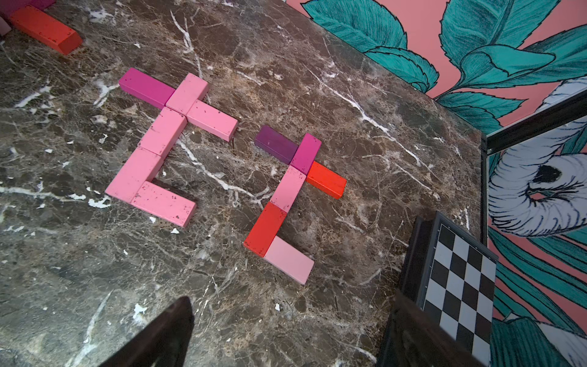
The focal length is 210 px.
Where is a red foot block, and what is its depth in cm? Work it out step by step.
Location: (260, 239)
Edge pixels: (255, 223), (275, 235)
Size in the image = √((275 - 255)² + (235 - 223)²) = 23 px
Actual size ≈ 2.9 cm
Depth = focal length · actual size / size in the image = 210 · 2.9 / 23 = 26.5 cm
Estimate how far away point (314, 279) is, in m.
0.276
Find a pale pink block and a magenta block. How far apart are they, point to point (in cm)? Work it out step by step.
Pale pink block: at (282, 255), depth ≈ 25.9 cm
Magenta block: at (141, 86), depth ≈ 26.9 cm
Gap in the image plane ≈ 27.4 cm
Depth gap = 26.9 - 25.9 = 1.0 cm
Total distance = √(gap in the image plane² + depth gap²) = √(27.4² + 1.0²) = 27.4 cm
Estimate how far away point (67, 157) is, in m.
0.235
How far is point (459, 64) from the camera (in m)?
0.427
